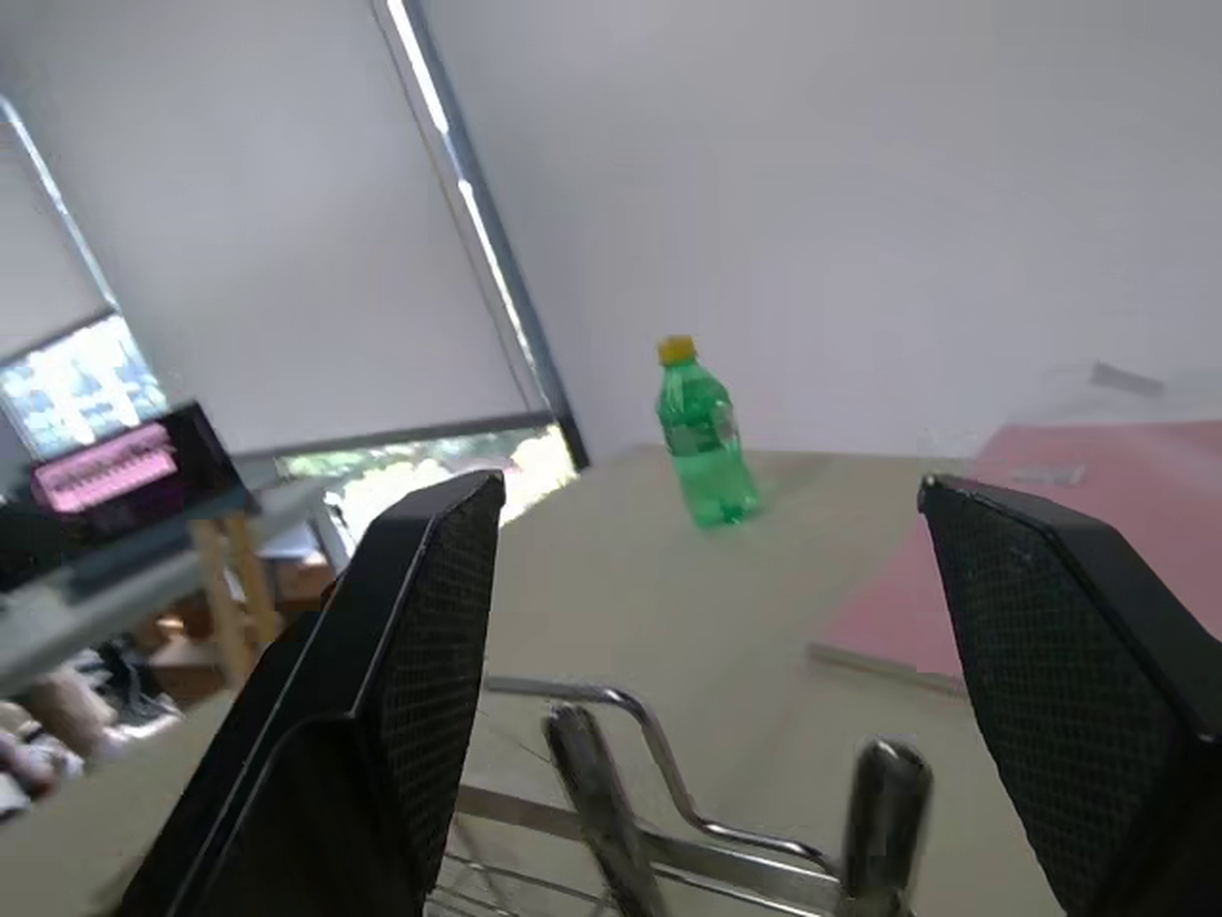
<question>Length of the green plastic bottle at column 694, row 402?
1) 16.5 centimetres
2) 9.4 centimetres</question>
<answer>1</answer>
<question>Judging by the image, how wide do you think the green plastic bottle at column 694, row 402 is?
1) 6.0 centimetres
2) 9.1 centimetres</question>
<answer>1</answer>
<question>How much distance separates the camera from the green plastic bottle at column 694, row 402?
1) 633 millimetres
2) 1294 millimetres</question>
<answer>1</answer>
